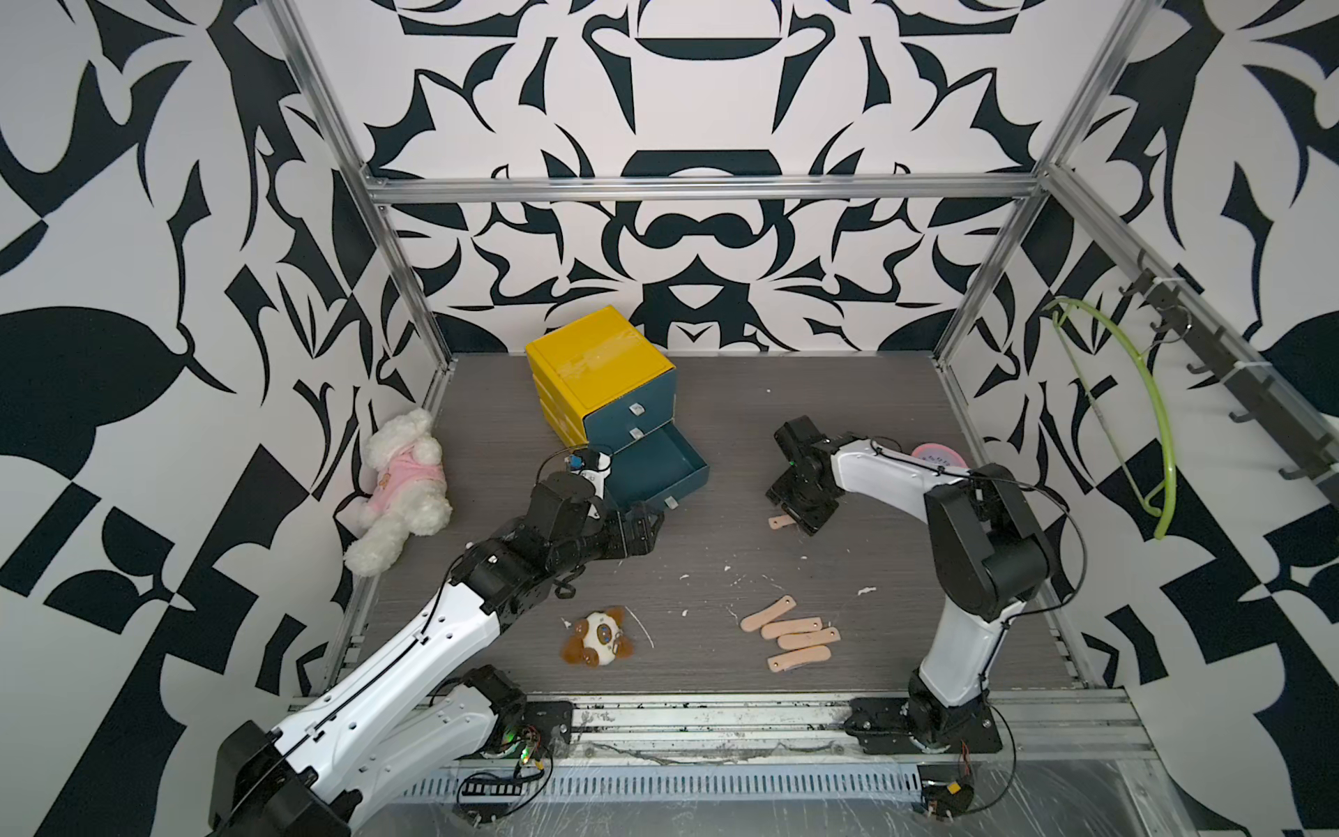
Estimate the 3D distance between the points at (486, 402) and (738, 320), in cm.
60.2
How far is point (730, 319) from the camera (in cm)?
119.7
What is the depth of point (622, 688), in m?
0.798
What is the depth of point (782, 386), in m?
1.209
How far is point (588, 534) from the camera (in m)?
0.654
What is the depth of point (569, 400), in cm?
86.0
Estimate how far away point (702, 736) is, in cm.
75.5
